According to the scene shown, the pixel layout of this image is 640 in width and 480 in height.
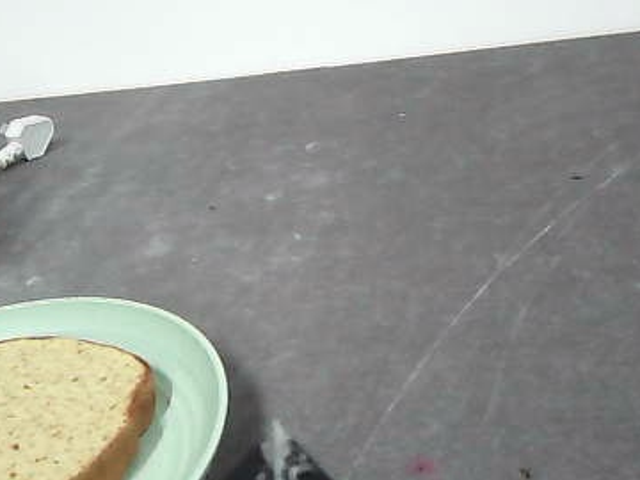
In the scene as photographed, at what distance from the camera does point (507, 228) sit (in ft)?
1.467

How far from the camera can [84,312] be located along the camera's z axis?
37.9cm

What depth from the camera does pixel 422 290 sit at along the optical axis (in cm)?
40.3

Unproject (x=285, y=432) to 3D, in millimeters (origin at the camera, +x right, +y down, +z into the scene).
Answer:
(-14, 79, 322)

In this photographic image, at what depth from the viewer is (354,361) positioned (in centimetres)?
35.8

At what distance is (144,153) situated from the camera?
2.075 ft

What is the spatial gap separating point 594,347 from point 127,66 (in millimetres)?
567

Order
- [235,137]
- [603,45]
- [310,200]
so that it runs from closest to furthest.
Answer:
[310,200] < [235,137] < [603,45]

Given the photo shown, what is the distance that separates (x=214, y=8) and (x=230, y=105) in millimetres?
102

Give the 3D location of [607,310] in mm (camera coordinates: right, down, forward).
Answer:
(129, 32, 368)

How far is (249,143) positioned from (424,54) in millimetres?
217

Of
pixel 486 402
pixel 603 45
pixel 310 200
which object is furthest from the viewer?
pixel 603 45

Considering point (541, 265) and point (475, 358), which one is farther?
point (541, 265)

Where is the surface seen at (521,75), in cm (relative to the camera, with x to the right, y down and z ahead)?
(16.2, -13.2, 67.2)

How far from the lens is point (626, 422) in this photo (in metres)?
0.303

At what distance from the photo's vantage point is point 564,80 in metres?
0.645

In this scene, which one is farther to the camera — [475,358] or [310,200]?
[310,200]

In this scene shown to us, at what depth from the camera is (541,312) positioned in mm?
373

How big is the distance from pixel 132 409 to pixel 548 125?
375 millimetres

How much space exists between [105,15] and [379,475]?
0.590 metres

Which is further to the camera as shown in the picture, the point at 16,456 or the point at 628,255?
the point at 628,255

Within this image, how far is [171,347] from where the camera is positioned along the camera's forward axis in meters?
0.350

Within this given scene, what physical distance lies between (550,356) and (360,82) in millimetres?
420
